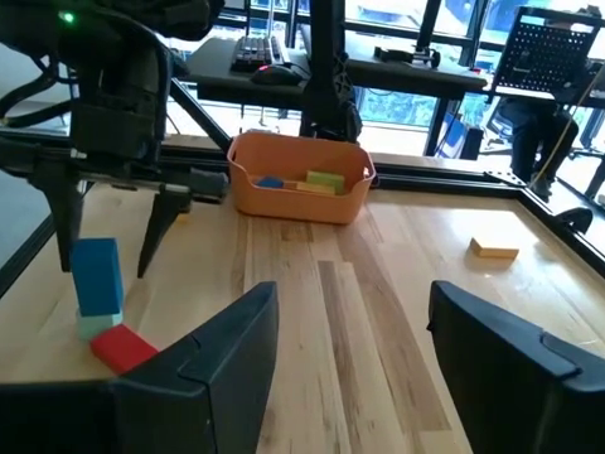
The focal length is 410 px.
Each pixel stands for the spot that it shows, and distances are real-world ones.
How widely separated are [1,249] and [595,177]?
12.392 ft

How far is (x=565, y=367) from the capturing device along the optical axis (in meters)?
0.059

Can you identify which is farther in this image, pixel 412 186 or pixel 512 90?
pixel 512 90

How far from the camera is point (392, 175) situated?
73.2cm

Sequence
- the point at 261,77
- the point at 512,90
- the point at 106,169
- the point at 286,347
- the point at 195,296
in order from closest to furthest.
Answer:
1. the point at 106,169
2. the point at 286,347
3. the point at 195,296
4. the point at 261,77
5. the point at 512,90

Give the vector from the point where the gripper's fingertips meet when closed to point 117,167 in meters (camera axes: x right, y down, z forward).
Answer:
(-0.161, -0.066, 0.220)

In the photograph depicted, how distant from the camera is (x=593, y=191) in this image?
304.4 cm

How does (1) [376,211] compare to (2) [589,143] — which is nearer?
(1) [376,211]

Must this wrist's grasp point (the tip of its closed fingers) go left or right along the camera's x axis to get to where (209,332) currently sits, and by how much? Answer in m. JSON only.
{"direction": "left", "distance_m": 0.032}

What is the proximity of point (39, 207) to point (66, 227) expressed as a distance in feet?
6.896

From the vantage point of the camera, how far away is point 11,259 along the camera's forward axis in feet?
1.474

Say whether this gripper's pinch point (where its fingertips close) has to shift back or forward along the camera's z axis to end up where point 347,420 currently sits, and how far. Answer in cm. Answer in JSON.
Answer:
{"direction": "forward", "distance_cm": 22.1}

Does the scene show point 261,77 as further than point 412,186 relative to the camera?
Yes

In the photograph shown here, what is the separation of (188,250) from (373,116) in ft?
10.629

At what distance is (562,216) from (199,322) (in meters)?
0.599

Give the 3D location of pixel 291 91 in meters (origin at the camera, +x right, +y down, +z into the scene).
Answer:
(-0.025, -0.331, 1.003)

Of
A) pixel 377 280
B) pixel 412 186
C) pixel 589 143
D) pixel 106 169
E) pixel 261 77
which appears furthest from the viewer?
pixel 589 143

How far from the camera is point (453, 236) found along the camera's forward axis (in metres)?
0.606

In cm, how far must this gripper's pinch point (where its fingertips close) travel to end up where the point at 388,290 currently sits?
38.4

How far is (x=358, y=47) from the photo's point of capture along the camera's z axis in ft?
3.710

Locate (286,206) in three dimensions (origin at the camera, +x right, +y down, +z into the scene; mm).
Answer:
(-21, -29, 568)

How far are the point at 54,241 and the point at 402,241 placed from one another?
1.445 feet

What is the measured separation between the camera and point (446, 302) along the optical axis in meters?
0.091

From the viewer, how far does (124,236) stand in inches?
20.06

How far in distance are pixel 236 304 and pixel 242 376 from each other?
2.0cm

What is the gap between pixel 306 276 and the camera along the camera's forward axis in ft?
1.589

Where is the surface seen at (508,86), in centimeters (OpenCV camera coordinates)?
(112.9, -77.0, 218.3)
